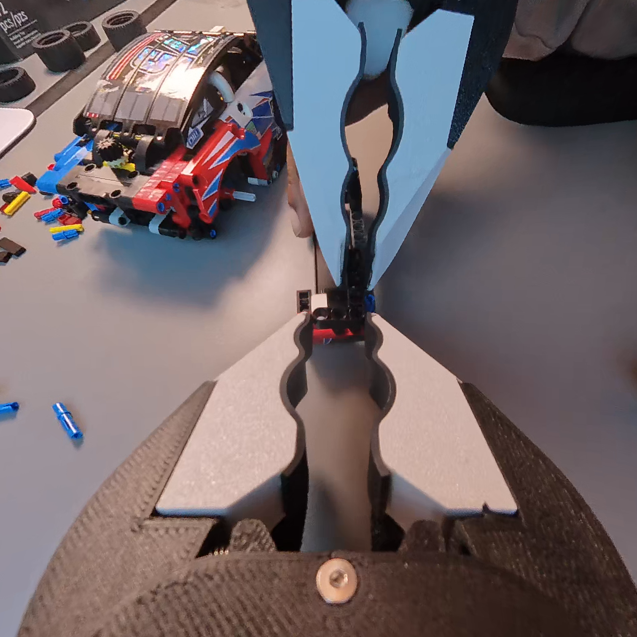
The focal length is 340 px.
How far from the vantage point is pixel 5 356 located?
0.215 metres

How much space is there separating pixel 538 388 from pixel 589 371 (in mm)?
27

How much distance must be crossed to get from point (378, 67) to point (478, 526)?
0.177 m

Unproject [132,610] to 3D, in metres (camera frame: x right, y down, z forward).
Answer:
(-0.025, 0.041, 0.045)

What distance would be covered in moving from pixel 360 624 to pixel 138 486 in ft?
0.159

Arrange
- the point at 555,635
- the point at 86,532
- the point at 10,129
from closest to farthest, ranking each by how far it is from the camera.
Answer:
the point at 555,635 < the point at 86,532 < the point at 10,129

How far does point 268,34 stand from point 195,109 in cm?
10.3

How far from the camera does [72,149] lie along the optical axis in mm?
238

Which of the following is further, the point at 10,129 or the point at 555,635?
the point at 10,129

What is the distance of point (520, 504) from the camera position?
0.192ft

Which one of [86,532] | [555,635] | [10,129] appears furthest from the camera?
[10,129]

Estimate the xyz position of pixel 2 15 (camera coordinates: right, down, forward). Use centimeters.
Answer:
(-34.5, -33.0, 43.9)

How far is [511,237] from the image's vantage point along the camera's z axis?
0.675ft

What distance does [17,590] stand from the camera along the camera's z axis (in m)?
0.143

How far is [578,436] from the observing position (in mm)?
139

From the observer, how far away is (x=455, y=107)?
13.3 centimetres

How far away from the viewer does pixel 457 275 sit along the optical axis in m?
0.197

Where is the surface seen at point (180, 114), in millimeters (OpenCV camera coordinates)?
(-76, -113, 212)

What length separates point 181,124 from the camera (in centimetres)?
21.0

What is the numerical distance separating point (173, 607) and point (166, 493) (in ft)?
0.076

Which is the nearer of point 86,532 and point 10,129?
point 86,532
